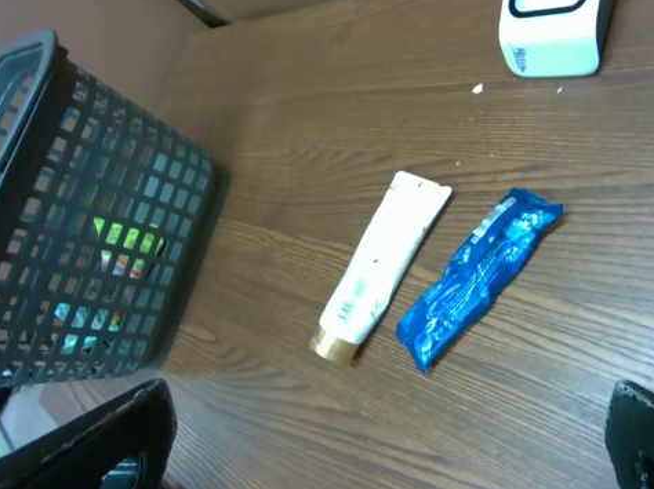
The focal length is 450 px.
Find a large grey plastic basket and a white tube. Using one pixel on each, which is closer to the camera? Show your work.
Large grey plastic basket: pixel (83, 207), depth ≈ 53.4 cm
White tube: pixel (414, 199), depth ≈ 47.8 cm
Depths: 47.8 < 53.4
Closer to the camera: white tube
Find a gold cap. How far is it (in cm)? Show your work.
Position in the image: (334, 350)
Edges: (313, 337), (352, 357)
Size in the image = √((352 − 313)² + (357 − 337)²) = 44 px
True size ≈ 4.5 cm
Depth = focal length × true size ÷ size in the image = 450 × 4.5 ÷ 44 = 46.0 cm
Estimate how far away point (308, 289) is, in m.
0.546
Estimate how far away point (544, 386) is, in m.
0.367
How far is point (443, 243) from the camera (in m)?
0.462
